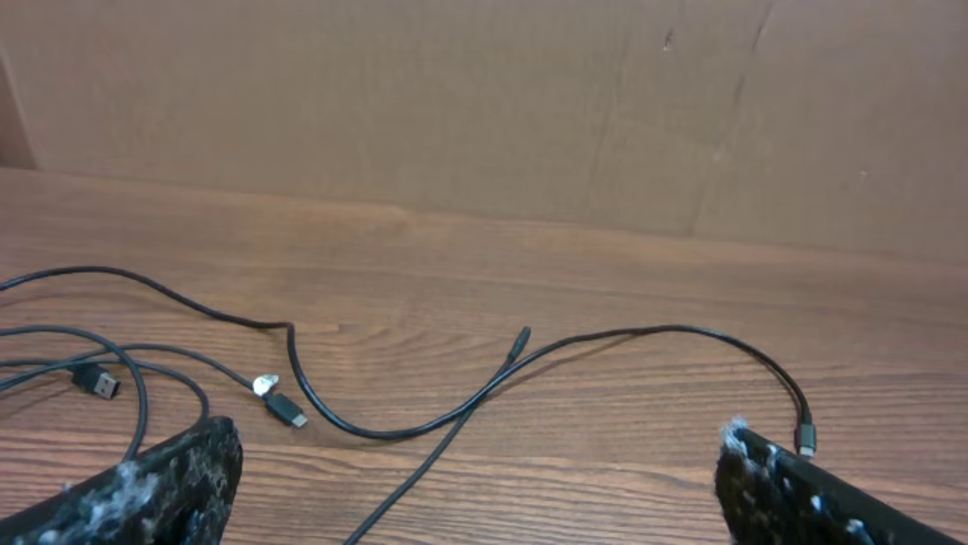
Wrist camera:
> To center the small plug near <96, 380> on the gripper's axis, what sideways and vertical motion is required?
Go 24.2 cm left and 12.1 cm down.
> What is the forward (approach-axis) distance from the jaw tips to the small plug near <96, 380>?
17.1 cm from the fingertips.
